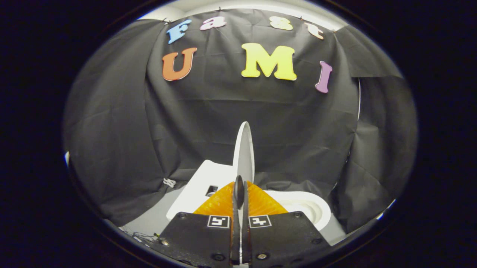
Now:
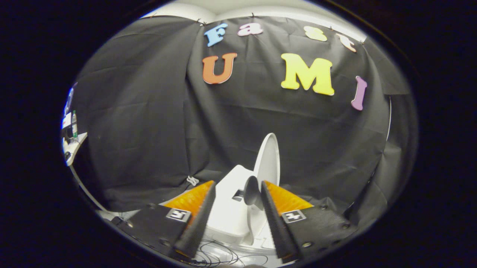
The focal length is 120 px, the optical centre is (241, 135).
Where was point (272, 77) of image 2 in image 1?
[232, 67]
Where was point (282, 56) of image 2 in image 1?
[243, 45]
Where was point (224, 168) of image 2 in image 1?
[197, 164]
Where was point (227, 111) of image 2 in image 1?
[188, 106]
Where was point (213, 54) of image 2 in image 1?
[173, 51]
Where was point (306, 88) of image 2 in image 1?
[267, 74]
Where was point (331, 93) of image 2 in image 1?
[294, 78]
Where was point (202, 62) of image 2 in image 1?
[161, 60]
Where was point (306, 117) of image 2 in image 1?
[269, 103]
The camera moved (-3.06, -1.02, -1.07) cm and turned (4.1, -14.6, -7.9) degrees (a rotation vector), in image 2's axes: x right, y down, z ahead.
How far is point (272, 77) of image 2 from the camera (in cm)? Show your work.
Match in image 1: (232, 67)
Lens distortion: too large to triangulate
Estimated depth ≈ 75.6 cm
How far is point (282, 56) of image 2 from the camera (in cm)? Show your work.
Match in image 1: (243, 45)
Lens distortion: too large to triangulate
Estimated depth ≈ 64.7 cm
